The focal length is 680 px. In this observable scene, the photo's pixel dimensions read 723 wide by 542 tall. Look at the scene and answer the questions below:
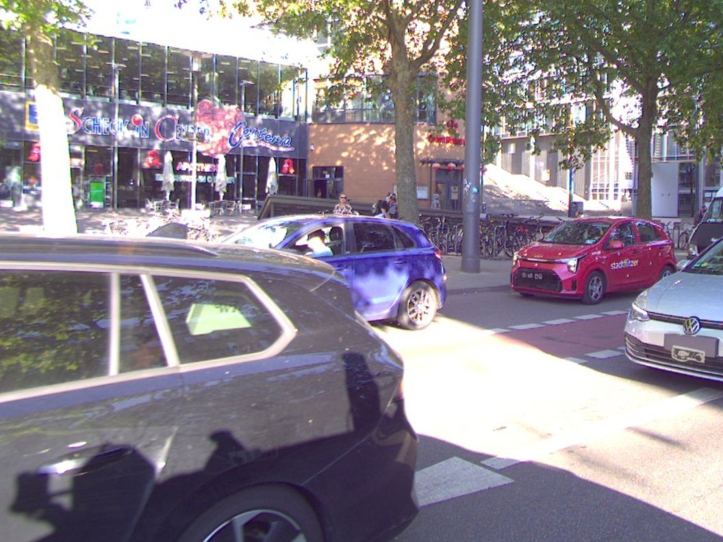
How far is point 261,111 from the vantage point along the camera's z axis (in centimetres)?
4453

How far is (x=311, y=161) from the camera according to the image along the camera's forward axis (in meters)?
46.4

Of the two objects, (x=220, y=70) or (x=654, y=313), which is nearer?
(x=654, y=313)

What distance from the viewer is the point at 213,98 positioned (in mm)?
42518

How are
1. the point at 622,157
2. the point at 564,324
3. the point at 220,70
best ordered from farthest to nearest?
1. the point at 622,157
2. the point at 220,70
3. the point at 564,324

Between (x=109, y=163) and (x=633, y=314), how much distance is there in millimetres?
37646

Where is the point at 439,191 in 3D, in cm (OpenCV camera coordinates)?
(589, -568, 5002)

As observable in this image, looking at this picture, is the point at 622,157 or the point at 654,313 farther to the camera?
the point at 622,157

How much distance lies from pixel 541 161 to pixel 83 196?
53545mm

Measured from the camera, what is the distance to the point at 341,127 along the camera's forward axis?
45.1 meters

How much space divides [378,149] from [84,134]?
17631 mm

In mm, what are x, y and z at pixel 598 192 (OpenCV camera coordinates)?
(25604, -8117, 71288)

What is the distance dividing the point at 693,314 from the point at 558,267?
5.71m

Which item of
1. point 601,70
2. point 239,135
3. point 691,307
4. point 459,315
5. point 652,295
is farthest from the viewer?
point 239,135

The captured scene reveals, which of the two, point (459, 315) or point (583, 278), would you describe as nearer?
point (459, 315)

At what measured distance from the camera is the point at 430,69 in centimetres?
1777

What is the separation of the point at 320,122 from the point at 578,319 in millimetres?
38238

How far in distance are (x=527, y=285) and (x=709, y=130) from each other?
3093 centimetres

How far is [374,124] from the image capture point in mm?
44455

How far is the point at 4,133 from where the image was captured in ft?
120

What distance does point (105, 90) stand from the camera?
40340 mm

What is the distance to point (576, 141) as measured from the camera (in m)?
31.3

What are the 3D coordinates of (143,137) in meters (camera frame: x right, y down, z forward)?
(-12.73, -7.60, 40.44)
